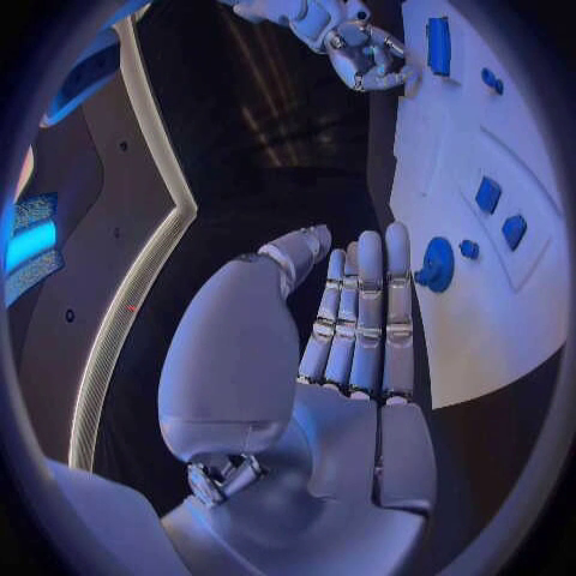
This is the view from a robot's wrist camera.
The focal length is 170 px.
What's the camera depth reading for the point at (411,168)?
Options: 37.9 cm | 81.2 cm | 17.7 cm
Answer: 17.7 cm
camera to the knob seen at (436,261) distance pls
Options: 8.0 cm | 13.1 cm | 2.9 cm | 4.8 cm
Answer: 13.1 cm
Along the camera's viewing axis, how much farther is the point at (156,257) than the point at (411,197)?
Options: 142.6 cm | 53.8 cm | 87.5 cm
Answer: 87.5 cm
